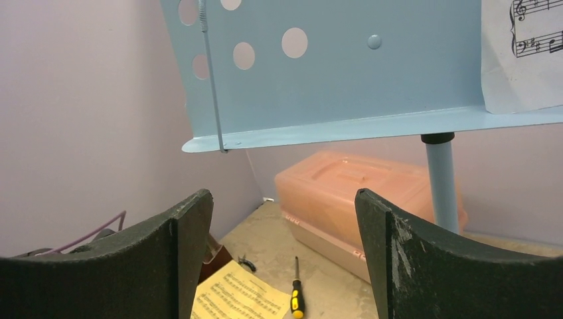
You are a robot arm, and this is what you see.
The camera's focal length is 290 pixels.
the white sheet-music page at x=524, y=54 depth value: 0.141 m.
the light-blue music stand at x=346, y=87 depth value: 0.196 m.
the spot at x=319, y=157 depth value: 0.805 m.
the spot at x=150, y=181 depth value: 0.841 m.
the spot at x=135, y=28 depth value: 0.802 m.
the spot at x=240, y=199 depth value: 1.093 m.
